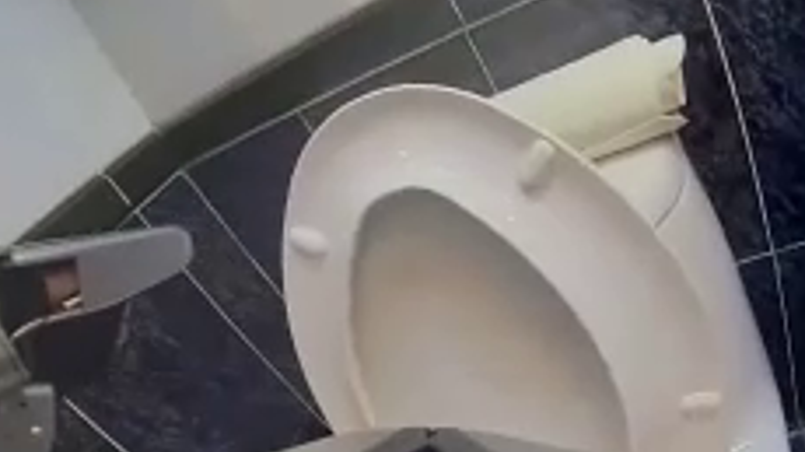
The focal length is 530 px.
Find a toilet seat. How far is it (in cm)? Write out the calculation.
Location: (467, 275)
Opposite edges: (285, 244), (701, 303)
Apparent span = sqrt((701 - 285)**2 + (303 - 244)**2) = 420 px
Real span ~ 32.9 cm
Distance from the camera = focal length * real span / apparent span = 530 * 32.9 / 420 = 41.5 cm
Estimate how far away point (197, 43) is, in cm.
61.0
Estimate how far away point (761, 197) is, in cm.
55.6
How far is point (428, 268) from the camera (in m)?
0.42
